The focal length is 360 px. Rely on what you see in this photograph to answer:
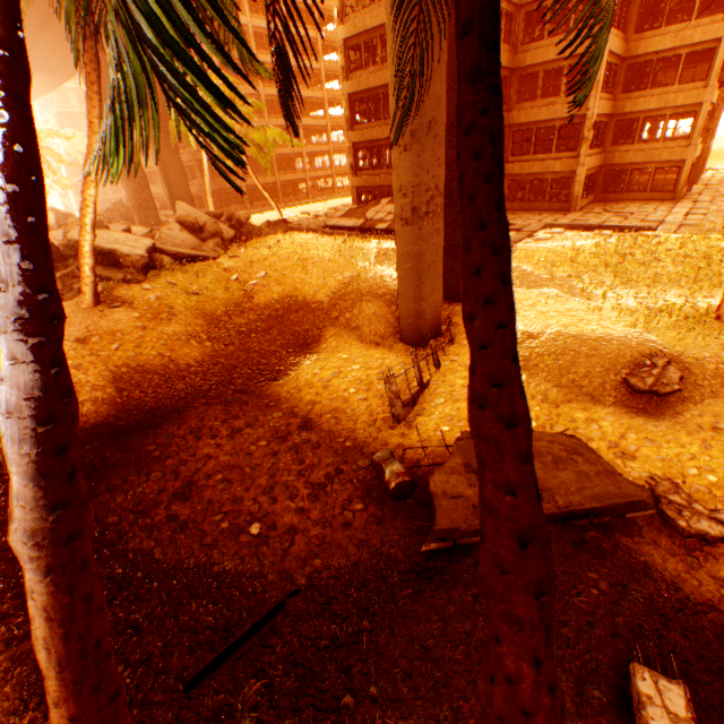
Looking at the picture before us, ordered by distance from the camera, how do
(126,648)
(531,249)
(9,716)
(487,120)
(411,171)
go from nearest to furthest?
(487,120) → (9,716) → (126,648) → (411,171) → (531,249)

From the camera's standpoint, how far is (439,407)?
10297 mm

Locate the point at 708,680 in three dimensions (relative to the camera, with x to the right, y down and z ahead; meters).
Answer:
(3.86, 3.55, 4.04)

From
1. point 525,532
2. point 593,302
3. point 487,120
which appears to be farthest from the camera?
point 593,302

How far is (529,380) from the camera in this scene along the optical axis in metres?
10.4

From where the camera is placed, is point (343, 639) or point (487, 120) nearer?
point (487, 120)

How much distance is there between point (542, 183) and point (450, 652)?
126 ft

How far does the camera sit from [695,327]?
33.2ft

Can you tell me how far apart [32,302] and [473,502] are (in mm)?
5850

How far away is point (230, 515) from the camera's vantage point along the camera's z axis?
7090mm

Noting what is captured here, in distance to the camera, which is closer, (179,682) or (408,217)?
(179,682)

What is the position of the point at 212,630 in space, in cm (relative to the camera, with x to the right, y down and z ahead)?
(-211, 378, 509)

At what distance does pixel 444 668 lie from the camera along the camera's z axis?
4.20 meters

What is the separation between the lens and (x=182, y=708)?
164 inches

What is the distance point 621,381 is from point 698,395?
1.63m

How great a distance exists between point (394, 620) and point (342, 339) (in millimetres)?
10550

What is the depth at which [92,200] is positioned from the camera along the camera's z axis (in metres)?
9.80

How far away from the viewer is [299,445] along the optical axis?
30.2 ft

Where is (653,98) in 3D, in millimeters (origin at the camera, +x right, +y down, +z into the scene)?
(18508, -16711, 23000)

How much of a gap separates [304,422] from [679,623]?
8062 millimetres

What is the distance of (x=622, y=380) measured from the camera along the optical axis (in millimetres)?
9469

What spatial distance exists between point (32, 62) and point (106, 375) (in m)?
47.3

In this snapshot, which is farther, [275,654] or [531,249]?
[531,249]
